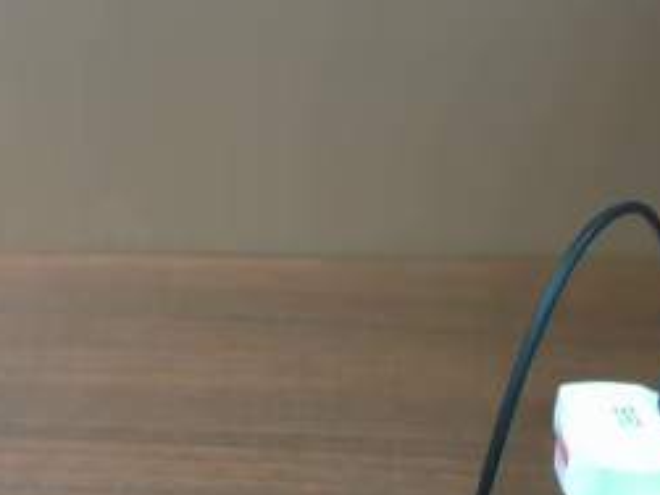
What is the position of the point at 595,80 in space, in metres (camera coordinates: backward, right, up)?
(-0.586, 0.180, 0.113)

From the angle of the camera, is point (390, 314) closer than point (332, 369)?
No

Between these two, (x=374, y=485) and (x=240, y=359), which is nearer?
(x=374, y=485)

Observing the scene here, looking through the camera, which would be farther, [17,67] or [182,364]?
[17,67]

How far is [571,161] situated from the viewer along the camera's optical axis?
610 millimetres

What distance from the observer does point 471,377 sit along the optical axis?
480 millimetres

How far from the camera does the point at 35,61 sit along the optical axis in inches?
23.07

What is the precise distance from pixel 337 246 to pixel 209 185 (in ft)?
0.345

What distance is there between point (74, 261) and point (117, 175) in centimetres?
7.1

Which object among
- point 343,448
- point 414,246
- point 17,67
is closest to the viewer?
point 343,448

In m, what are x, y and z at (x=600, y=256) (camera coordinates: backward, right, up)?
(-0.637, 0.201, -0.007)

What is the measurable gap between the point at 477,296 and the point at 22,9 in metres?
0.361

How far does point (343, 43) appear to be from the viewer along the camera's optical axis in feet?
1.898

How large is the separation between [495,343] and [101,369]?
0.766 feet

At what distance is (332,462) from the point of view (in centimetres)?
40.9

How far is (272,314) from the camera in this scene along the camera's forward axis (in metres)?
0.550

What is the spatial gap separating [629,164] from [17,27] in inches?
17.12

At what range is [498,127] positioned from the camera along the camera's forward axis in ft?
1.972

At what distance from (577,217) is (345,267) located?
0.173 meters

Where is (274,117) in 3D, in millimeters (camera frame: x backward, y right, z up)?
(-601, -39, 90)

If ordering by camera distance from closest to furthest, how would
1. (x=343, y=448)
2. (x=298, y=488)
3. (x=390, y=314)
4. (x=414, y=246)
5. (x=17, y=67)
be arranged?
(x=298, y=488)
(x=343, y=448)
(x=390, y=314)
(x=17, y=67)
(x=414, y=246)

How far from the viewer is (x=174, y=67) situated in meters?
0.587

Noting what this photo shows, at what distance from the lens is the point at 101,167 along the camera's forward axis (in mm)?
617
